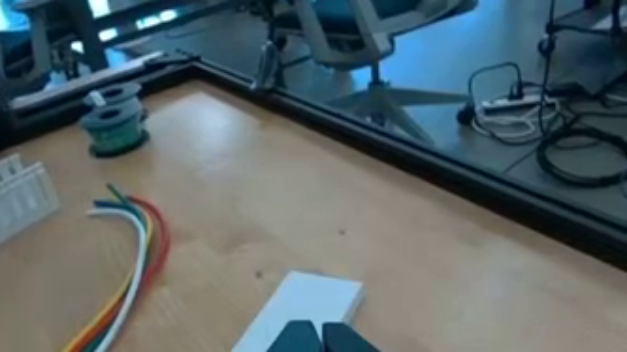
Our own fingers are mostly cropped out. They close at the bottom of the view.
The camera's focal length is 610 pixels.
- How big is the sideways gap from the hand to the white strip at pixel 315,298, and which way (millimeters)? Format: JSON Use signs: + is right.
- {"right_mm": 27}
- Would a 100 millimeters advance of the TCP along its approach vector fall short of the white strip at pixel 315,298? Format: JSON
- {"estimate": true}
